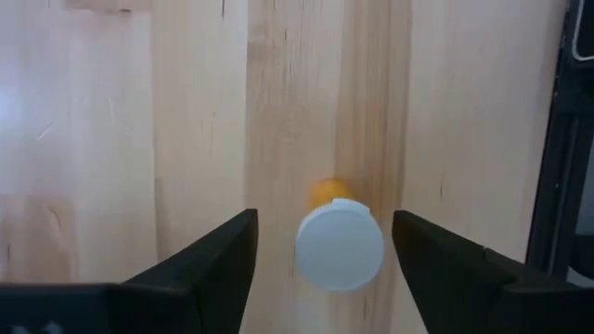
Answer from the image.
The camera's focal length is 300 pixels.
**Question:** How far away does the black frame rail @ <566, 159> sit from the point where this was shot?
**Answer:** I'd say 141mm.

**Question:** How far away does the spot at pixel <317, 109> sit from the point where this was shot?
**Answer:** I'd say 145mm.

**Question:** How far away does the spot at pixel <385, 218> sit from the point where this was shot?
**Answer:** I'd say 152mm.

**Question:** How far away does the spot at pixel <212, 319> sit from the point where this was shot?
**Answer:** I'd say 66mm.

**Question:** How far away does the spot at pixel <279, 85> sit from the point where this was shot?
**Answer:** I'd say 145mm.

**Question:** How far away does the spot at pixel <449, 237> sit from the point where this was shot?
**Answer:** I'd say 81mm.

